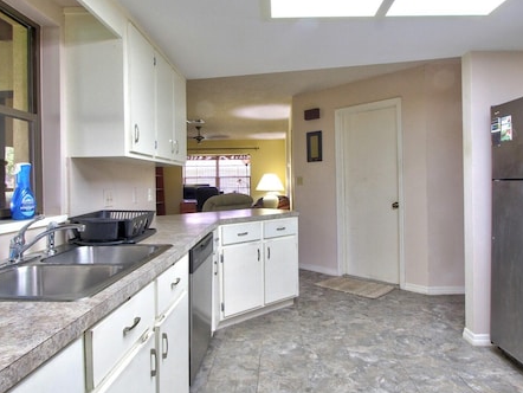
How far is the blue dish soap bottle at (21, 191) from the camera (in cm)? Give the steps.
Opposite edges: (23, 162), (22, 219)
True span ~ 24.3 cm
Span in pixels = sqrt((23 - 22)**2 + (219 - 162)**2) = 57 px
Focal length ~ 340 px
Depth = focal length * true span / span in pixels = 340 * 24.3 / 57 = 144.9 cm
